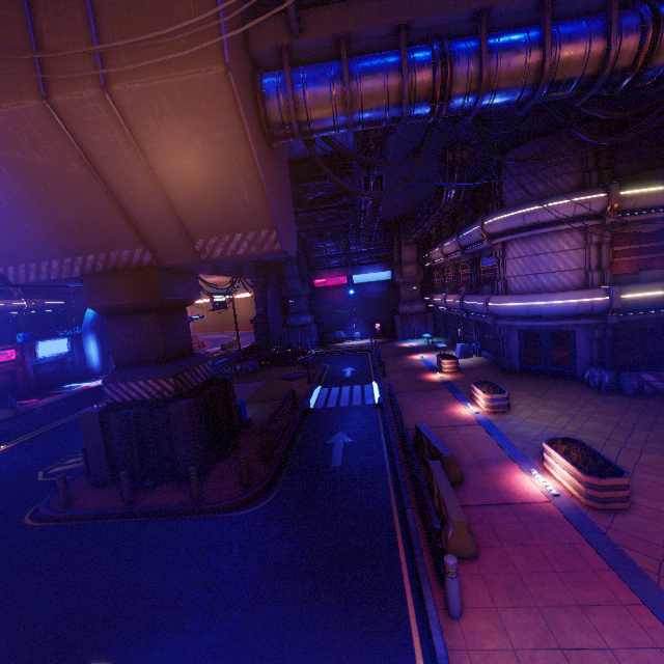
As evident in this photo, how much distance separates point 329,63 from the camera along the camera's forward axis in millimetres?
8945

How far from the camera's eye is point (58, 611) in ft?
23.0

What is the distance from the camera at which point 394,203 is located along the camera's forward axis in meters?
27.5

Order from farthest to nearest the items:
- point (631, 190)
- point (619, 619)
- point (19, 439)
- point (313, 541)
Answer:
point (19, 439)
point (631, 190)
point (313, 541)
point (619, 619)

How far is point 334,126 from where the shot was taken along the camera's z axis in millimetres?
9531

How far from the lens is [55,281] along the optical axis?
1237 centimetres

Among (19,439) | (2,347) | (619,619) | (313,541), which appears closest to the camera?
(619,619)

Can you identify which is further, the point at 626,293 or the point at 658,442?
the point at 626,293

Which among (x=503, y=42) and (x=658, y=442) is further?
(x=658, y=442)

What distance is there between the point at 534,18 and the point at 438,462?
12.1m

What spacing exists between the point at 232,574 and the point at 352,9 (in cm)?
1380

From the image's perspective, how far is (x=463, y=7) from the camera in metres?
8.08

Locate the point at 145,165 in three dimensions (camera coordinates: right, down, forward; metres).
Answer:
(-4.82, -4.31, 8.60)

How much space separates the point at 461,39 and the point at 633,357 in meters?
17.2

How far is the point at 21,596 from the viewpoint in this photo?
7.54m

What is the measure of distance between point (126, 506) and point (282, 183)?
11599 millimetres

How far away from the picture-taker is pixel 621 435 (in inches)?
444

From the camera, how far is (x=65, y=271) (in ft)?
37.3

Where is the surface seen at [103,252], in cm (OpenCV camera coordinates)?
(-743, -258, 1079)

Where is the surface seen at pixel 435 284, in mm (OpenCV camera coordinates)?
(12029, -5501, 38688)

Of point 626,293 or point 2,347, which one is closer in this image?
point 626,293

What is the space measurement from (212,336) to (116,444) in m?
62.5

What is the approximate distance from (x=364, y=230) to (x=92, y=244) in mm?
17119
